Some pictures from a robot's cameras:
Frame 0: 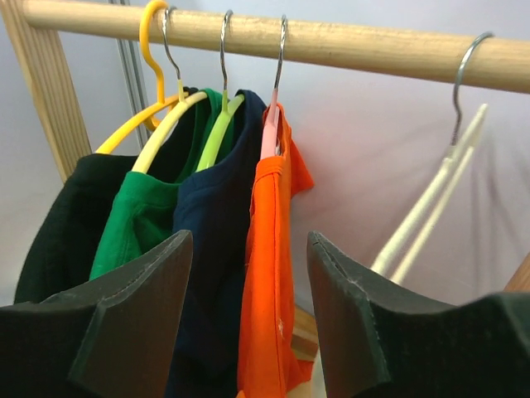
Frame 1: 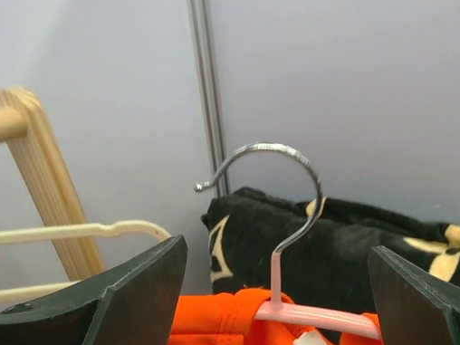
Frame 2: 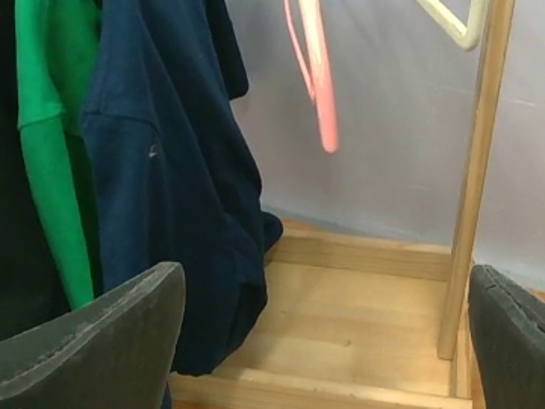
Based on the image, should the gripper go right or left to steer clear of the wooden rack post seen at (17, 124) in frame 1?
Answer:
Right.
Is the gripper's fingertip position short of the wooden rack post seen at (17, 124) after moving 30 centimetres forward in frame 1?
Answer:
No.
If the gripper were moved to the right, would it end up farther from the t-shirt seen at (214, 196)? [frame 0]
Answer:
Yes.
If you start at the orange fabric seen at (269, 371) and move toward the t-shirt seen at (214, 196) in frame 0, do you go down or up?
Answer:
Up.
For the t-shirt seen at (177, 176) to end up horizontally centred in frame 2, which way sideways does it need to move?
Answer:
Right.
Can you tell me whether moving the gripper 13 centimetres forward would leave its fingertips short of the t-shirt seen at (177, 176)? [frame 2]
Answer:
Yes.
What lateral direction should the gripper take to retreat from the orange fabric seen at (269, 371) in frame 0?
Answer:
Left.
